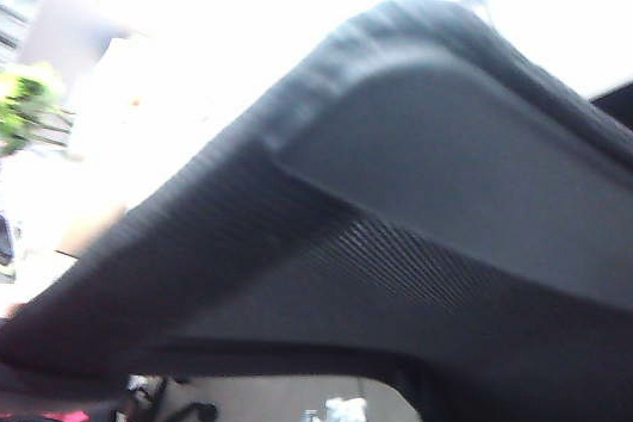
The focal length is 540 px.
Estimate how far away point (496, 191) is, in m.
0.111
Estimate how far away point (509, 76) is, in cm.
9.7
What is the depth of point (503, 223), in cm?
11.9
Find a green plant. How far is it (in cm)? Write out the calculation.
Position in the image: (24, 91)
Edge pixels: (24, 64), (24, 146)
Apparent size = 146 - 64 = 82 px
Actual size: about 23.1 cm
Distance = focal length * actual size / apparent size = 540 * 23.1 / 82 = 152.1 cm
